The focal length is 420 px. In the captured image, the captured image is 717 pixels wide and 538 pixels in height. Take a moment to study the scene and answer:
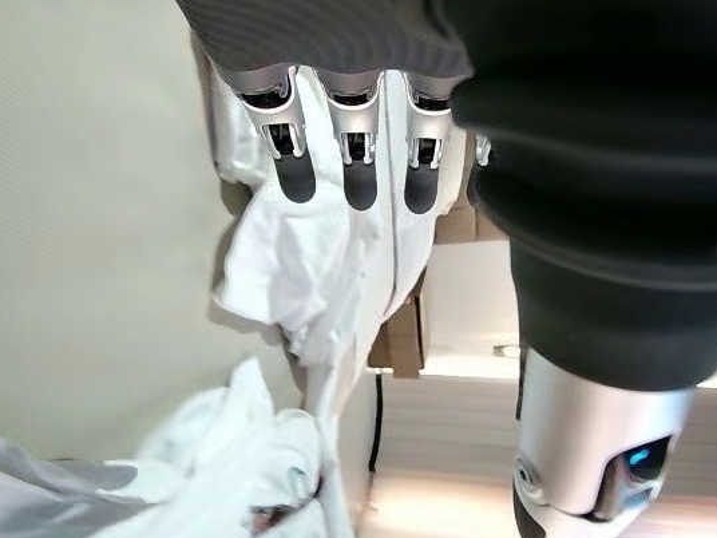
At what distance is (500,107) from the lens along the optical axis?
54 mm

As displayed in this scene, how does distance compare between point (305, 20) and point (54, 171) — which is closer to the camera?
point (305, 20)

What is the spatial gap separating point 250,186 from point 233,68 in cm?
27.7

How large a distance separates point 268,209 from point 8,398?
18.8 centimetres

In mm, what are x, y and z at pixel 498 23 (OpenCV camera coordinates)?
(17, -29, 51)

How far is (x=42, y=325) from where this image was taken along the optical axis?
0.718ft

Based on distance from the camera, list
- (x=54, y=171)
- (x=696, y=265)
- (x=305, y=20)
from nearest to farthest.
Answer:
1. (x=696, y=265)
2. (x=305, y=20)
3. (x=54, y=171)

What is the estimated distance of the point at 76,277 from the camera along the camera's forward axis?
234 millimetres

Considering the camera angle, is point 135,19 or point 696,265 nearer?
point 696,265

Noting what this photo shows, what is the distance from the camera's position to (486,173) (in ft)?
0.206

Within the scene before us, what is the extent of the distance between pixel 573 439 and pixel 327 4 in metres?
0.079

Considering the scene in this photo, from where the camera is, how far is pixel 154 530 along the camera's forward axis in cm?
22.9

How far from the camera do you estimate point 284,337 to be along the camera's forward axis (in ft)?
1.389

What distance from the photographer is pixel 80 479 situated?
0.703ft

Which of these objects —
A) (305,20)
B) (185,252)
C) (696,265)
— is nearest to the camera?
(696,265)

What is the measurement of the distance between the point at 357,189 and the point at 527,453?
0.381 ft

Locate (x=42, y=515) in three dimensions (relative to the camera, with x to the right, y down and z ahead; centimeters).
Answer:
(-14.4, 11.3, 19.6)

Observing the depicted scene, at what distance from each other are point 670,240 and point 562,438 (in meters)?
0.035

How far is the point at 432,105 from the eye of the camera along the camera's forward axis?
0.131 m

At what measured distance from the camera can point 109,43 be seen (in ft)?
0.819

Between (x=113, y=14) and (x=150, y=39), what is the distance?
0.083 ft

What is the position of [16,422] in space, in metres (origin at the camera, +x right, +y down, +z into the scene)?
(-0.163, 0.074, 0.208)

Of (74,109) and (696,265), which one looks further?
(74,109)
